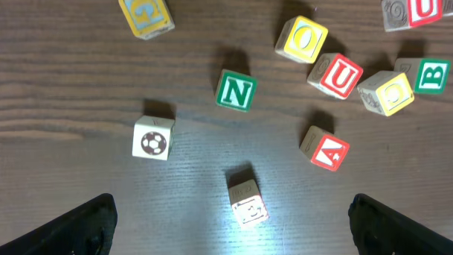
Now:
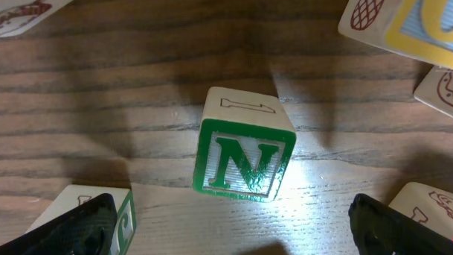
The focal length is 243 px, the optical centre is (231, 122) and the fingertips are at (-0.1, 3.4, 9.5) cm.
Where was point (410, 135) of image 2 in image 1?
[308, 100]
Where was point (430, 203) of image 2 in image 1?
[324, 136]
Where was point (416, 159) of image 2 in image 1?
[312, 113]
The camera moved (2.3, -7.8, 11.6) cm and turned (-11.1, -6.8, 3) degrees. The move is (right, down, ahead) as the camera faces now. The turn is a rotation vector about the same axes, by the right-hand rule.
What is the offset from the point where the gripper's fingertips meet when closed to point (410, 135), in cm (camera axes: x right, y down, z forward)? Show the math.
In image 1: (308, 100)
Lens distortion: small
Without the rotation = (308, 100) rotated by (11.1, 6.8, -3) degrees = (342, 44)
Parallax in y = 44 - 135 = -91 px
Pixels from centre = 44 - 122 = -78 px
Depth = (focal length * move down - pixels from centre * move ahead) / parallax = (243 * (-7.8) - (-78) * 11.6) / (-91) = (-1895.4 - (-904.8)) / (-91) = -990.6 / (-91) = 10.9 cm
Right of the camera: about 8.2 cm
Down from the camera: about 0.6 cm
Offset = (right, down, depth) - fingertips = (8.2, 0.6, 10.9) - (-0.1, 3.4, 9.5) = (8.3, -2.8, 1.4) cm
Would closing now pinch that exact spot? no
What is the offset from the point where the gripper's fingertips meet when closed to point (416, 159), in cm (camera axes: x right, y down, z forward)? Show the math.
In image 1: (312, 113)
Lens distortion: small
Without the rotation = (312, 113) rotated by (11.1, 6.8, -3) degrees = (347, 58)
Parallax in y = 58 - 159 = -101 px
Pixels from centre = 58 - 122 = -64 px
Depth = (focal length * move down - pixels from centre * move ahead) / parallax = (243 * (-7.8) - (-64) * 11.6) / (-101) = (-1895.4 - (-742.4)) / (-101) = -1153 / (-101) = 11.4 cm
Right of the camera: about 8.8 cm
Down from the camera: about 1.8 cm
Offset = (right, down, depth) - fingertips = (8.8, 1.8, 11.4) - (-0.1, 3.4, 9.5) = (8.9, -1.6, 1.9) cm
Would closing now pinch that exact spot? no
